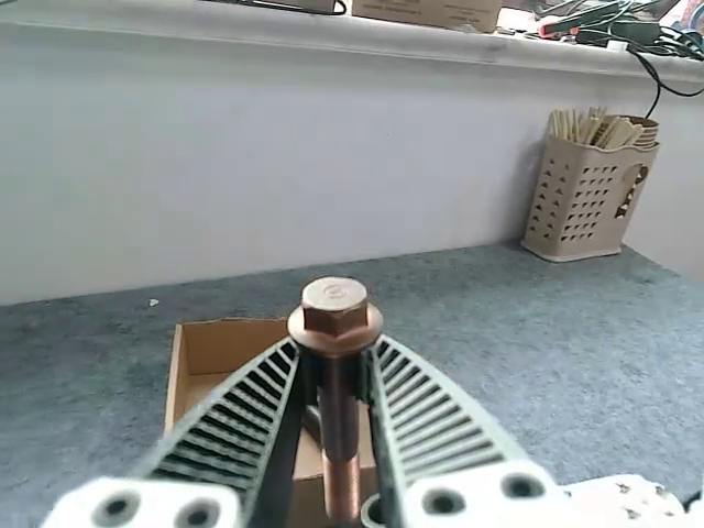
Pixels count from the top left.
- How far back from the lens is pixel column 441, row 112?
- About 0.572 metres.
- Quick one: depth of pixel column 237, row 287?
- About 0.529 metres.
- In terms of distance to the camera, which is greater: pixel column 337, row 267 or pixel column 146, row 438?
- Pixel column 337, row 267.
